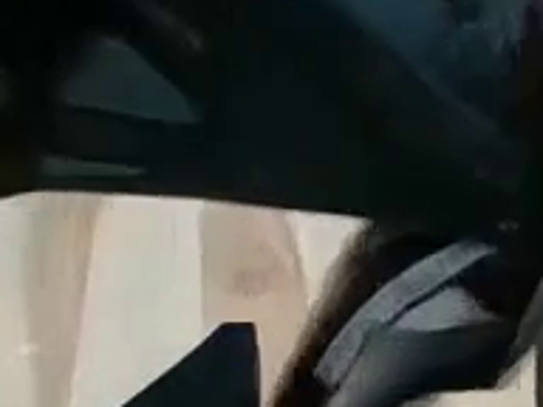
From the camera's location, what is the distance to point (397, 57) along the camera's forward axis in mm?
78

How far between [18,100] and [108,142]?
12 millimetres

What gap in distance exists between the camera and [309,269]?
378 millimetres

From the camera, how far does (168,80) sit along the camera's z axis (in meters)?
0.105

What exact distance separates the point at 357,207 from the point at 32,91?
0.154 ft

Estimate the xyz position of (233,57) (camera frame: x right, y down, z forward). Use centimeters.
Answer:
(-0.4, -1.4, 9.2)

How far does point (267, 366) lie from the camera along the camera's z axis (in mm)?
333

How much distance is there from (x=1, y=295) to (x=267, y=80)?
303mm

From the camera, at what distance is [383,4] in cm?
8.0

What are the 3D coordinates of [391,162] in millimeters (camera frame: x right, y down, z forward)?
(11, -4, 83)

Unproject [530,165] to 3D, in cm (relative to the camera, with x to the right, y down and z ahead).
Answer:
(2.2, -0.3, 7.7)

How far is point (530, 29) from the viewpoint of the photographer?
7.5cm

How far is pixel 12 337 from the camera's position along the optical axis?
1.146ft

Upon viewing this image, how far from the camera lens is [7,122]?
4.51 inches

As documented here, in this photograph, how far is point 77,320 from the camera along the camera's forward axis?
1.167 ft

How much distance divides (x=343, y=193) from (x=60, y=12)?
4.4 cm

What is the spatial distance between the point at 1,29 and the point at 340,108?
0.046m
